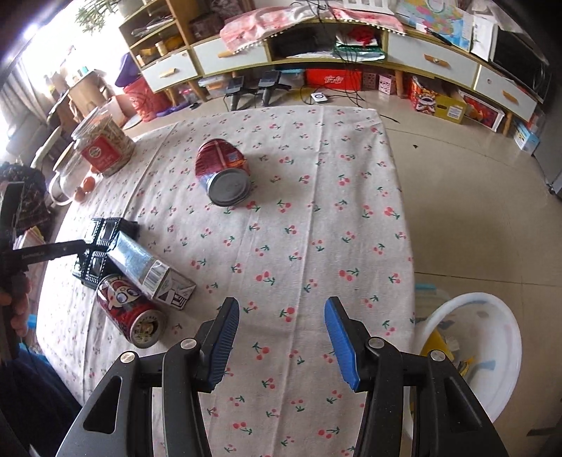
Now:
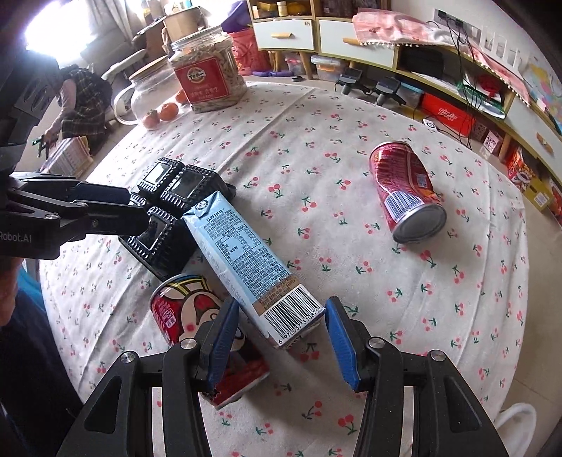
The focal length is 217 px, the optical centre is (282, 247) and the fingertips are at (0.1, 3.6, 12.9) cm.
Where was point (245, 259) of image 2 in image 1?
[133, 259]
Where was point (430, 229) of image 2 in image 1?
[244, 187]
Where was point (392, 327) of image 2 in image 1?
[231, 263]
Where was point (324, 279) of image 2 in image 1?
[184, 250]
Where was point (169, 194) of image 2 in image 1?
[100, 240]
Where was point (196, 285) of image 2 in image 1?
[115, 278]
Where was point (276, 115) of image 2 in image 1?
[151, 159]
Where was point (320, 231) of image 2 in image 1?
[179, 223]
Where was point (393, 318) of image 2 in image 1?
[231, 256]
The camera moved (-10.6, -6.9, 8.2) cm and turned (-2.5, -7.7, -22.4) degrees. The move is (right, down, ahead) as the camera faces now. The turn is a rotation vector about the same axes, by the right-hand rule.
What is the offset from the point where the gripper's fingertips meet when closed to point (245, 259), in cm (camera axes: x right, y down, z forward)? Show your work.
In image 1: (133, 259)
Lens distortion: too large to triangulate
Depth ≈ 12.7 cm
Right of the camera = (x - centre x) · depth / focal length = (245 - 282) · 12.7 / 217 = -2.2 cm
Down from the camera = (y - centre y) · depth / focal length = (259 - 247) · 12.7 / 217 = 0.7 cm
Offset = (right, down, depth) - fingertips = (-2.2, 0.7, 12.7) - (0.1, 3.6, 12.9) = (-2.3, -2.9, -0.2) cm
If I closed now, would that point be between the fingertips? no
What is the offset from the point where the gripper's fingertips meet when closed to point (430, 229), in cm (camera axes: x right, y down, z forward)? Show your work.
In image 1: (244, 187)
Lens distortion: too large to triangulate
Depth ≈ 15.1 cm
Right of the camera ≈ 12.4 cm
Down from the camera ≈ -1.5 cm
Offset = (right, down, depth) - fingertips = (12.4, -1.5, 15.1) - (0.1, 3.6, 12.9) = (12.3, -5.1, 2.2) cm
If I closed now, would that point be between the fingertips? no
